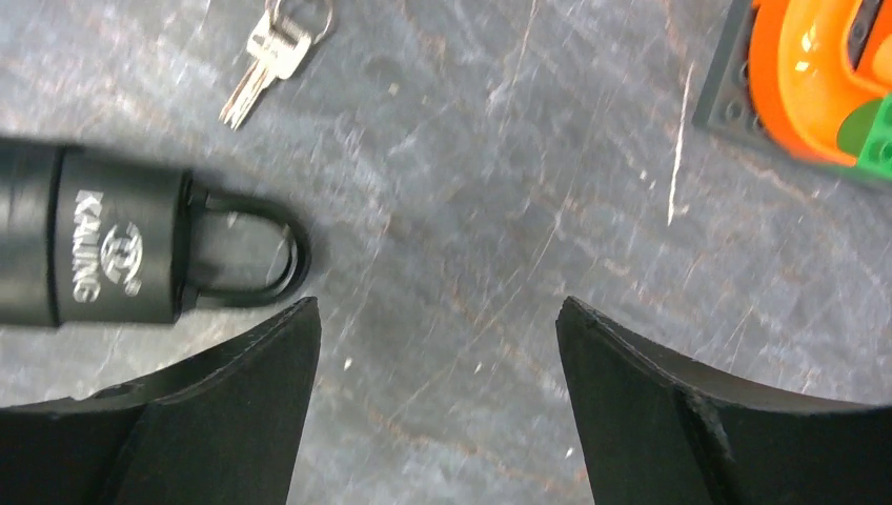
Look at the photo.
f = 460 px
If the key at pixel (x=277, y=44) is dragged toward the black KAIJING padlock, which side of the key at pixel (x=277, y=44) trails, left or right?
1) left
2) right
2
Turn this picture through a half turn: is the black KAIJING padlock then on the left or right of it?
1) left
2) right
2
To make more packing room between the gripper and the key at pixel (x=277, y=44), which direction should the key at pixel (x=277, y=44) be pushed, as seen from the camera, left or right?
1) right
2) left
2
